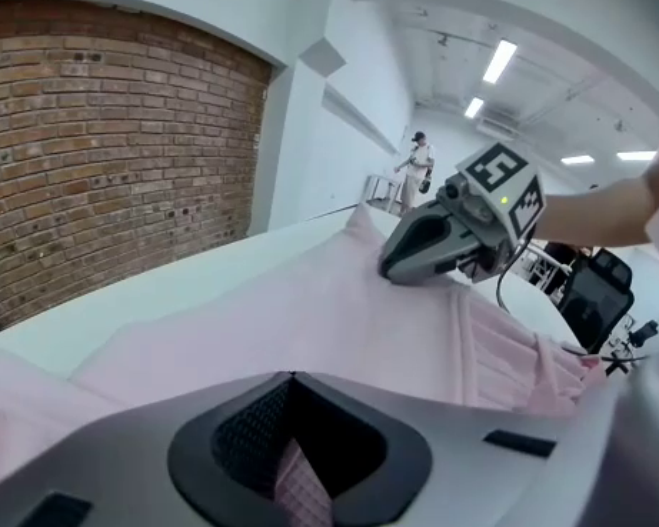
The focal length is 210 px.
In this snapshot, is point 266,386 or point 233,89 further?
point 233,89

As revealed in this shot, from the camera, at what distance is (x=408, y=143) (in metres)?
5.411

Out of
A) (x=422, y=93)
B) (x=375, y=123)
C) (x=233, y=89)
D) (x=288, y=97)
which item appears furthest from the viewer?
(x=422, y=93)

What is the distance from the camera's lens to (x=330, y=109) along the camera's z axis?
2.018m

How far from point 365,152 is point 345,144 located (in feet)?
3.145

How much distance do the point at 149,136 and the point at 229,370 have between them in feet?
3.794

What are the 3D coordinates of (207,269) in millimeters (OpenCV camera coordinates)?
(-113, 5, 181)

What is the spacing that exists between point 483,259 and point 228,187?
145.5 cm

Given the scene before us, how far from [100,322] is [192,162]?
4.032 feet

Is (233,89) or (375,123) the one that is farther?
(375,123)

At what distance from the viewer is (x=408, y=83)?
12.375 feet

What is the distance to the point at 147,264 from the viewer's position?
95.1 centimetres

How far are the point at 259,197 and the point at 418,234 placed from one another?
1495 mm

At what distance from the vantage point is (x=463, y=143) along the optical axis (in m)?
4.886

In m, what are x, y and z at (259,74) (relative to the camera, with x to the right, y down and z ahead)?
(-0.395, -1.225, 1.080)

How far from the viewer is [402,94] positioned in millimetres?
3717

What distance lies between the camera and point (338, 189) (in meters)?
3.120

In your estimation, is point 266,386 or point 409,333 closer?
point 266,386

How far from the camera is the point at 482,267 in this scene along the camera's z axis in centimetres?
25.1

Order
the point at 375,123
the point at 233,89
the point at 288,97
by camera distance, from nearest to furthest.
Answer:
the point at 233,89
the point at 288,97
the point at 375,123

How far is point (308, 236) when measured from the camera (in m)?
0.305

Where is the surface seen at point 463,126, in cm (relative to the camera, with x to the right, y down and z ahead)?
(356.2, -346.5, 474.4)

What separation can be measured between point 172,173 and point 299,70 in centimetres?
104.6
